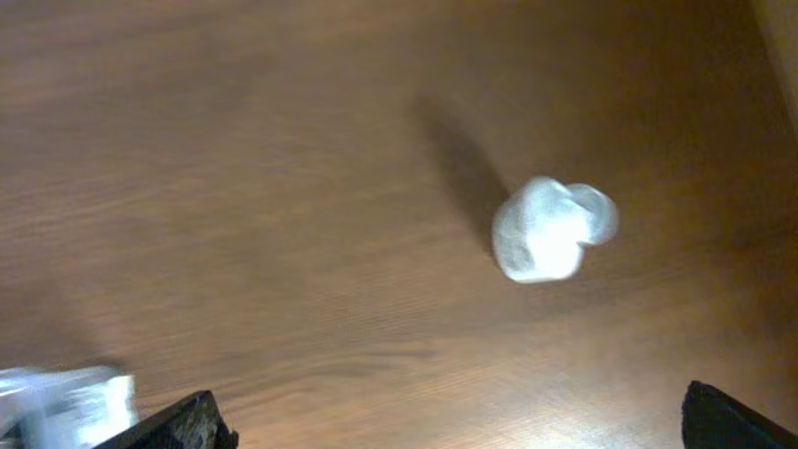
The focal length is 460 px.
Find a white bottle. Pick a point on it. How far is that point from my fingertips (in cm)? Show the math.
Where the fingertips would meet: at (432, 416), depth ≈ 9.5 cm
White bottle: at (556, 217), depth ≈ 26.4 cm
Ahead = object depth − fingertip depth = 26.4 − 9.5 = 16.9 cm
Right of the fingertips ≈ 7.2 cm
Down from the fingertips ≈ -5.4 cm
Straight-line distance = √(ahead² + right² + down²) = √(16.9² + 7.2² + (-5.4)²) = 19.1 cm
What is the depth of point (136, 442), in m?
0.069
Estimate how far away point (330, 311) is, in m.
0.356
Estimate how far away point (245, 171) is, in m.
0.361
